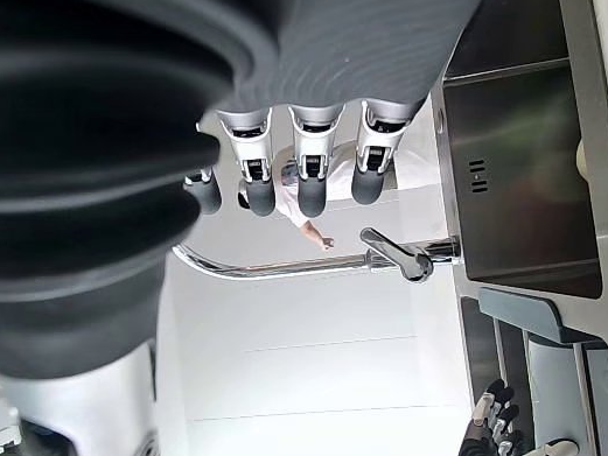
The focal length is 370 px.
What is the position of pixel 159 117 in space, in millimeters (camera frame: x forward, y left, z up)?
(58, 22, 17)

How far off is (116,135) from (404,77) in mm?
68

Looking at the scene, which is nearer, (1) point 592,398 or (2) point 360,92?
(2) point 360,92

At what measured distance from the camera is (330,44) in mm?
76

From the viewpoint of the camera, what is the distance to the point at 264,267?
0.572 meters

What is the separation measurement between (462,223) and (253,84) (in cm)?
48.0

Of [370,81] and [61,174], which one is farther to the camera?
[370,81]

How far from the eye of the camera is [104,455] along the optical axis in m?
0.073

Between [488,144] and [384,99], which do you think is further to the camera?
[488,144]

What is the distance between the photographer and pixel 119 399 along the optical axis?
0.226 feet

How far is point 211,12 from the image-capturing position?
0.189 feet

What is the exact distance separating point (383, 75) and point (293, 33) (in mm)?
27

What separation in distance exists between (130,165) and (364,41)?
0.172 ft

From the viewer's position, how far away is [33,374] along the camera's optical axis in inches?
2.31

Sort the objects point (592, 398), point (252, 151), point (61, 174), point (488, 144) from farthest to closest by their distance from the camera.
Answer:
point (488, 144), point (592, 398), point (252, 151), point (61, 174)

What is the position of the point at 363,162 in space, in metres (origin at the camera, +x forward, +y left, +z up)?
(0.165, -0.026, 0.029)

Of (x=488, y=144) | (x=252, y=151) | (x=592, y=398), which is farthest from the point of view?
(x=488, y=144)

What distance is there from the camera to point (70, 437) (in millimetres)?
68

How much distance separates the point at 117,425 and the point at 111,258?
1.61 inches

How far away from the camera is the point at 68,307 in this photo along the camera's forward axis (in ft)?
0.175

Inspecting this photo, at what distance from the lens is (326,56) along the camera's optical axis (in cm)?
7.9

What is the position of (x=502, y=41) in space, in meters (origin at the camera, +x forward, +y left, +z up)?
(0.452, -0.234, 0.219)

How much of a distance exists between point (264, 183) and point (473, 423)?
15.99 inches
